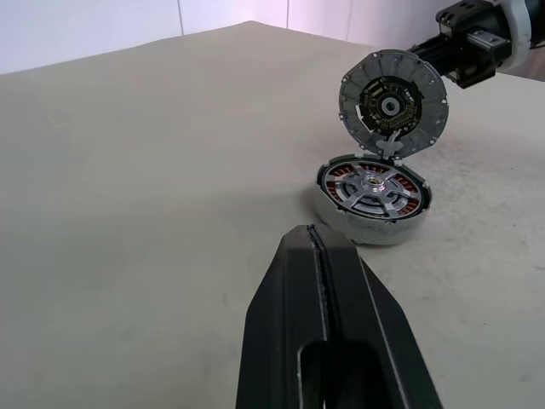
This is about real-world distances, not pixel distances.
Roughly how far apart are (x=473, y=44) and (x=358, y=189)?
0.138m

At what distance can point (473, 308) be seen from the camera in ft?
0.735

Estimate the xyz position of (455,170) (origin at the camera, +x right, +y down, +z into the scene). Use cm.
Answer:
(18.6, -3.8, 35.2)

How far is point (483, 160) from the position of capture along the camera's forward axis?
36.8cm

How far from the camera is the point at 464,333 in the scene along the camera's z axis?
8.24 inches

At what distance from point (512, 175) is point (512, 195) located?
38 mm

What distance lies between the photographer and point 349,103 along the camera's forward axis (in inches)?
11.17

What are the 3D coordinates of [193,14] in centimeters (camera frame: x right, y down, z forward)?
(-19.8, -45.4, 78.5)

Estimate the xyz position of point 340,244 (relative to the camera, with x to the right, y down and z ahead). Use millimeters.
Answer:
(15, 9, 78)

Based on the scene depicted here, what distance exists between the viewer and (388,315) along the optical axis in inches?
2.48

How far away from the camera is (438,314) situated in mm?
219

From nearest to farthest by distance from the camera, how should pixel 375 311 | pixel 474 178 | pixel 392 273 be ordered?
pixel 375 311 → pixel 392 273 → pixel 474 178

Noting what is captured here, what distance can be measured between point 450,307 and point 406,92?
0.524 ft

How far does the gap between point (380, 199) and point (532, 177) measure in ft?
0.662

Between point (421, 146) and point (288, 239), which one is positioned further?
point (421, 146)

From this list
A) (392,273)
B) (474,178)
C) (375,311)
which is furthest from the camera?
(474,178)

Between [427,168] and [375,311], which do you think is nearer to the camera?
[375,311]

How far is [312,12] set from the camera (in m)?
1.011

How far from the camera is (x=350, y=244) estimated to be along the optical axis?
0.077m

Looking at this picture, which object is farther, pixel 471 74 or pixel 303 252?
pixel 471 74

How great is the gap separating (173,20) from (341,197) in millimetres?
711

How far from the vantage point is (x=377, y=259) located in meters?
0.256

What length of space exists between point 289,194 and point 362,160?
71 mm
